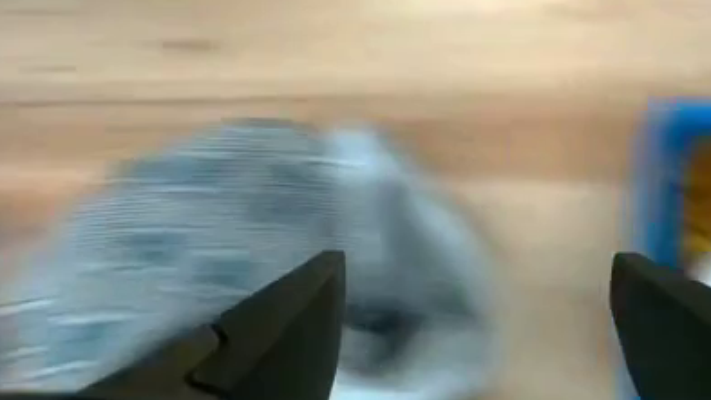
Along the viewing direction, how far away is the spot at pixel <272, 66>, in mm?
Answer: roughly 261 mm
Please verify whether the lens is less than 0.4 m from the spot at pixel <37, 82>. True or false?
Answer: true
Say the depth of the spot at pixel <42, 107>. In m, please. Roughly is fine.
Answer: roughly 0.31 m
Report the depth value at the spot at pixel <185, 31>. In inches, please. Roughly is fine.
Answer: roughly 11 in
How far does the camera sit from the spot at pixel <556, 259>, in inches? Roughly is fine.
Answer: roughly 9 in
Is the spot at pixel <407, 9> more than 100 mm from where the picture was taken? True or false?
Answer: true
